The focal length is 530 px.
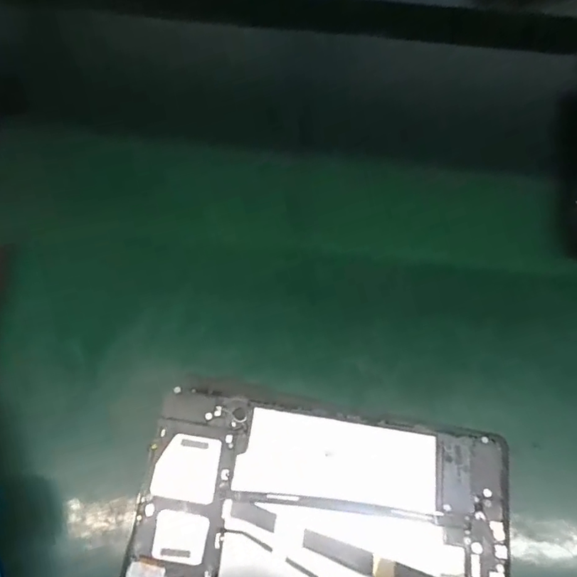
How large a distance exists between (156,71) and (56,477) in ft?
1.292

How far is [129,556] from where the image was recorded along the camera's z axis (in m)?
0.320

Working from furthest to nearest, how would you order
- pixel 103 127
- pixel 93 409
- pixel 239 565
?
pixel 103 127, pixel 93 409, pixel 239 565

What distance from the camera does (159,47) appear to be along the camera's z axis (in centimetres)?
52.8

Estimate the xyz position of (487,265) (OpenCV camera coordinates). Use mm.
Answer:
(166, -17, 467)

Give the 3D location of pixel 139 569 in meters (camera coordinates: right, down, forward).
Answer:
(-0.095, 0.178, 0.317)

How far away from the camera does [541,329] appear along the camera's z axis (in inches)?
17.60

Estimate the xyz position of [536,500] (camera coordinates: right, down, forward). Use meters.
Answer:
(0.179, 0.158, 0.397)

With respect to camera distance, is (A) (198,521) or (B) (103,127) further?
(B) (103,127)

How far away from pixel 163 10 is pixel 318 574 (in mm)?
658

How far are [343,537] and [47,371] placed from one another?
0.816ft

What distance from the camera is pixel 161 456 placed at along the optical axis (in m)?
0.351

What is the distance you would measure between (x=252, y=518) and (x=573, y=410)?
0.260m

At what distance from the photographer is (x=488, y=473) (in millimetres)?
370

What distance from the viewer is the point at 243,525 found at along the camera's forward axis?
0.338 meters

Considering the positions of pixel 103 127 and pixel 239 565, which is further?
pixel 103 127

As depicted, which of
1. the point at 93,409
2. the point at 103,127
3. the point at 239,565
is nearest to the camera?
the point at 239,565

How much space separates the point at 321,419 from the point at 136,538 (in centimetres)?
14.9

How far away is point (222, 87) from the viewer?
54.1 centimetres

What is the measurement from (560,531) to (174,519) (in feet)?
0.903

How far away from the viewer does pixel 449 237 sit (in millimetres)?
479

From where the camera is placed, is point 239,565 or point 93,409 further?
point 93,409

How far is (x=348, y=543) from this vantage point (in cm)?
33.9
